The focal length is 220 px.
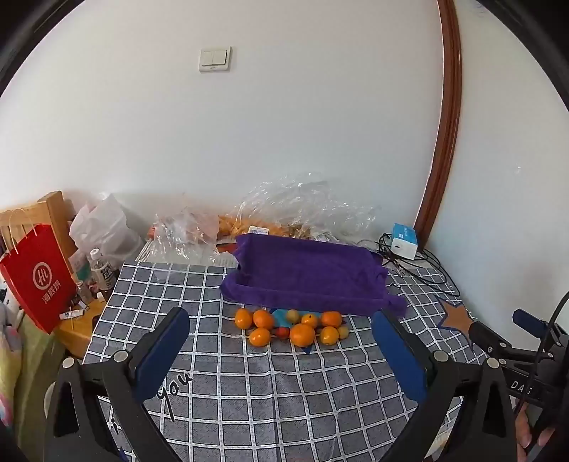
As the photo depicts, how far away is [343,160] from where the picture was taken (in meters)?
0.628

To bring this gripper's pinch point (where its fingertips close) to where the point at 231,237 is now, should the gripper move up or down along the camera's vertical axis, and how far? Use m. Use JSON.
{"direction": "up", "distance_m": 0.063}

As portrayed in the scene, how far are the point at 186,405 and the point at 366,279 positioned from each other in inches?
18.49

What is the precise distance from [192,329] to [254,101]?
0.589 meters

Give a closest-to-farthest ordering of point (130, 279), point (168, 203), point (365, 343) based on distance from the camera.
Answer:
point (365, 343)
point (130, 279)
point (168, 203)

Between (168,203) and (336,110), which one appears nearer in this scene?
(336,110)

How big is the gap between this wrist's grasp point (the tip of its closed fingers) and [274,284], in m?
0.340

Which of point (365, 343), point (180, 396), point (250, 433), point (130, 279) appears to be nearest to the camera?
point (250, 433)

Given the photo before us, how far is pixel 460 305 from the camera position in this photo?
0.441 meters

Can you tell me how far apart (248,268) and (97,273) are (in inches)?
16.25

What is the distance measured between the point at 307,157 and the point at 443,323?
23.18 inches

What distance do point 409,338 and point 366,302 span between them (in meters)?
0.357

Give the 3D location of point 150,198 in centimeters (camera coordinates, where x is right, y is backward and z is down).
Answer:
(-43.1, -62.2, -16.1)

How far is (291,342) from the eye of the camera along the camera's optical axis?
35.1cm

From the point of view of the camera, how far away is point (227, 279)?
0.424 metres

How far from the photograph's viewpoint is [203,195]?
25.27 inches

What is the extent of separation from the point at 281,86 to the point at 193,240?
49.1 cm

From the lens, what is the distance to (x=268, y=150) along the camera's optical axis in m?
0.596

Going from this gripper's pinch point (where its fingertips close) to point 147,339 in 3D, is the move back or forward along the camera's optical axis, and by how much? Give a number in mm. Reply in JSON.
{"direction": "back", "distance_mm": 59}

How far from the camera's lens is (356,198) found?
2.277 feet

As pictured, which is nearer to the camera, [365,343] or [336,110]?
[365,343]

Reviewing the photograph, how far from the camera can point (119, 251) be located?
54.1 cm

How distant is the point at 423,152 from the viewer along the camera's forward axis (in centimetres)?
62.1

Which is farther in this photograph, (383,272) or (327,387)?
(383,272)

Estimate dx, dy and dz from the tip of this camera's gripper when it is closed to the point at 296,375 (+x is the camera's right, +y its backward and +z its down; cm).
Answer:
(2.4, -16.4, 16.3)

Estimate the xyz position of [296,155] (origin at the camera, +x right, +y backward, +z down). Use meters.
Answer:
(0.048, -0.611, -0.272)

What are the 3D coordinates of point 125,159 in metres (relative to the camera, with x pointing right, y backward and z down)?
(-0.507, -0.542, -0.287)
